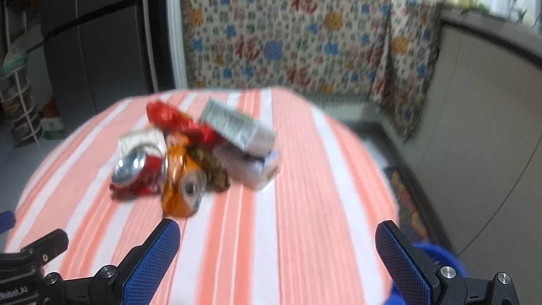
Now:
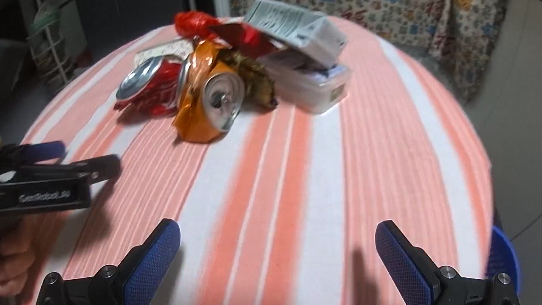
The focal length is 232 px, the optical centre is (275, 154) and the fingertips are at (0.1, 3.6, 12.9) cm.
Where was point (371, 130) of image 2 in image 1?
[297, 199]
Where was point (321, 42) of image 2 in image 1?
[257, 143]
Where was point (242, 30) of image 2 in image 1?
[201, 133]
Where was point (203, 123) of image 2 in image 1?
[181, 205]
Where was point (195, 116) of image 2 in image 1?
[176, 201]
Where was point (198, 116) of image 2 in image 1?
[178, 201]
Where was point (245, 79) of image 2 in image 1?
[207, 171]
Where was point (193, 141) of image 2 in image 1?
[175, 215]
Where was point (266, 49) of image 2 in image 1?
[219, 141]
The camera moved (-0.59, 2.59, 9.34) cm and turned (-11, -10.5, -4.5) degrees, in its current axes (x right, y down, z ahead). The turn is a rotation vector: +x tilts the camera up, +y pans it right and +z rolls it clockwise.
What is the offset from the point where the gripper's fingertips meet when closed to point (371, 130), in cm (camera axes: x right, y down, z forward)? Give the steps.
In image 1: (297, 199)
Lens distortion: too large to triangulate
Depth by eye ≈ 18.2 cm
Right of the camera ≈ 8.0 cm
Down from the camera ≈ -2.1 cm
Offset = (right, down, depth) − fingertips = (8.0, -2.1, 18.2) − (0.1, 3.6, 12.9) = (7.9, -5.7, 5.3) cm
Between the fingers? no
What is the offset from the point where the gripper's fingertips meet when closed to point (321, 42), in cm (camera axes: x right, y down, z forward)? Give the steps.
In image 1: (257, 143)
Lens distortion: too large to triangulate
Depth by eye ≈ 16.9 cm
Right of the camera ≈ 3.7 cm
Down from the camera ≈ -9.0 cm
Offset = (right, down, depth) − fingertips = (3.7, -9.0, 16.9) − (0.1, 3.6, 12.9) = (3.6, -12.6, 4.0) cm
Between the fingers? no
